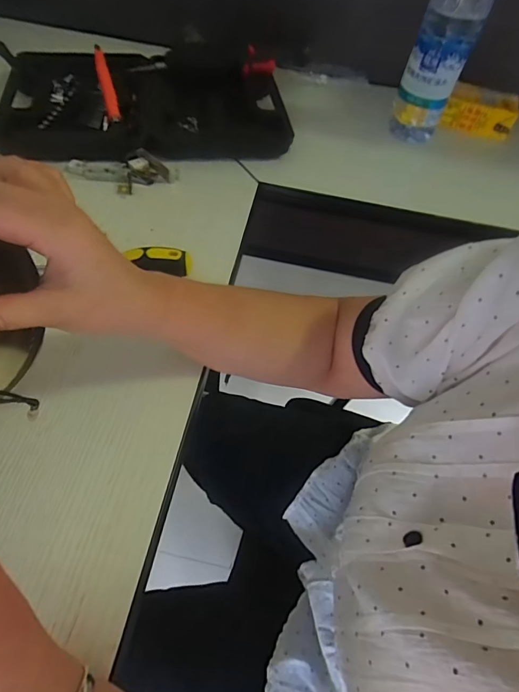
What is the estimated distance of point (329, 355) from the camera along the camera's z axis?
0.367 m

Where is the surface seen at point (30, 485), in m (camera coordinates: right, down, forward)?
(-0.152, 0.092, 0.276)

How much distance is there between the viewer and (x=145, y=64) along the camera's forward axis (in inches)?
21.19

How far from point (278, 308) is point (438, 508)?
179 mm

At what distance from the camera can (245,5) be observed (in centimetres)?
57.0

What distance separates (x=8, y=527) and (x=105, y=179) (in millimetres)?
352

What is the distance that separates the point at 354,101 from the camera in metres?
0.610

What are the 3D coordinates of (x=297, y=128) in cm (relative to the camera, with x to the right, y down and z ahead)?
(4.9, -28.6, 54.6)

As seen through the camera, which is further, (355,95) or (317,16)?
(355,95)

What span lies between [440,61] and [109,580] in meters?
0.593

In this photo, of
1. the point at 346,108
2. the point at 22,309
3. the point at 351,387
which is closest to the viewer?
the point at 22,309

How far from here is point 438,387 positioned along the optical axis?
0.311m

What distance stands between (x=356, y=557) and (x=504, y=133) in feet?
1.902

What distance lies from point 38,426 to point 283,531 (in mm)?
326

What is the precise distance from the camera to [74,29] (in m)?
0.646

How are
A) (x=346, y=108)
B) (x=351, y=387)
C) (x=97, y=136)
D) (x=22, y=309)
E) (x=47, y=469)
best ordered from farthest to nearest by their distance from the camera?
(x=346, y=108) > (x=97, y=136) > (x=351, y=387) > (x=47, y=469) > (x=22, y=309)

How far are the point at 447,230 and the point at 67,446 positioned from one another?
1.495 feet

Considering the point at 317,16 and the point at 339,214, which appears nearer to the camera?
the point at 339,214

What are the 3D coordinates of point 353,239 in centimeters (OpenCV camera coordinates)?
(11.9, -13.7, 54.2)

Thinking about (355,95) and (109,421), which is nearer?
(109,421)

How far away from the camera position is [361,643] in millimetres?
241

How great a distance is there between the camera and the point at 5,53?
508 mm

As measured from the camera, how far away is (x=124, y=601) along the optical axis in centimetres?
25.4
